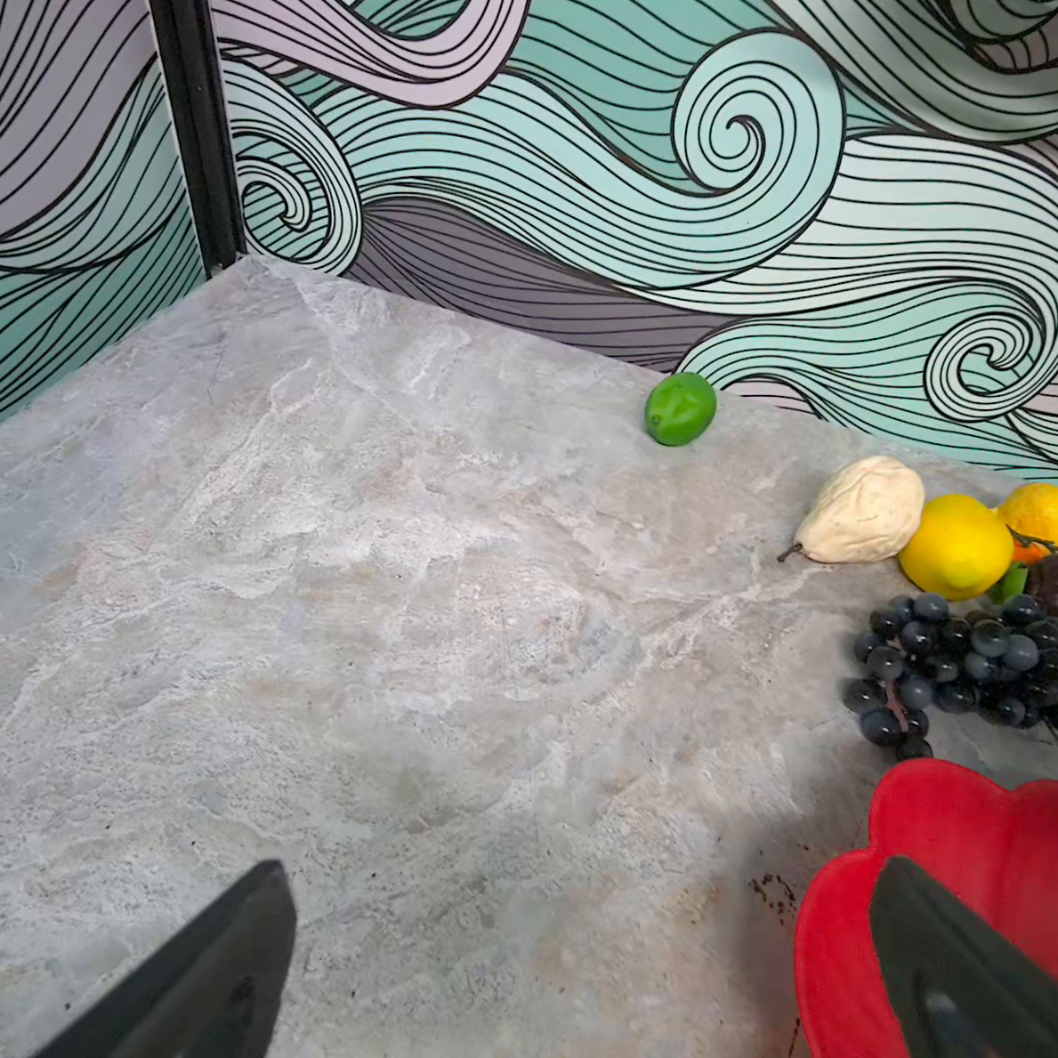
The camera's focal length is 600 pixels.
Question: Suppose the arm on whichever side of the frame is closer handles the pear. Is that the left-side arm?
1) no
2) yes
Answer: 1

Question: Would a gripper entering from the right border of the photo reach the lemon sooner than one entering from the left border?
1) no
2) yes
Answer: 2

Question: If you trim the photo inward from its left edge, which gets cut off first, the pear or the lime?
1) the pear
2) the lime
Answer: 2

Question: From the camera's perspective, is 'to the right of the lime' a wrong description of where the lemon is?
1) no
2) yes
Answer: 1

